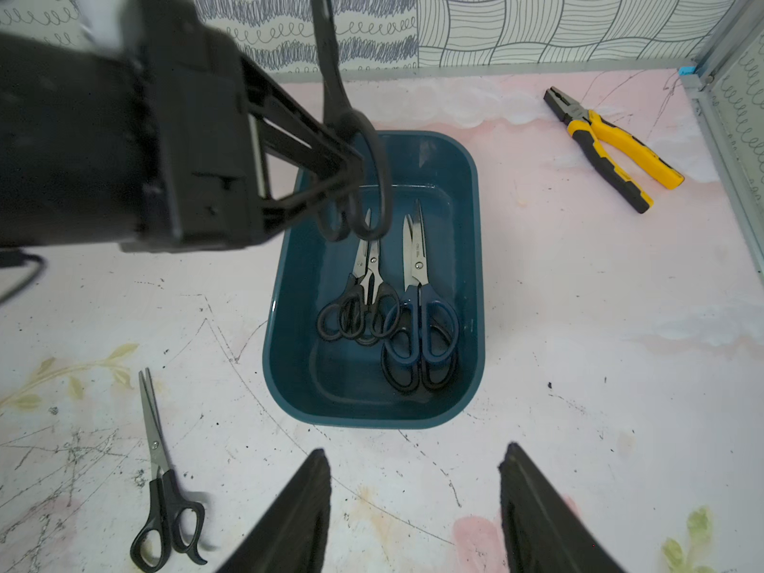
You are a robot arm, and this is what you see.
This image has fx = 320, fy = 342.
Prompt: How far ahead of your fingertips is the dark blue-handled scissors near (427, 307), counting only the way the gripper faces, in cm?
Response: 18.4

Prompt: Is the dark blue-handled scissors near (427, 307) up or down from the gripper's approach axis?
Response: down

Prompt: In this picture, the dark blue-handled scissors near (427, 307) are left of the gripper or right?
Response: right

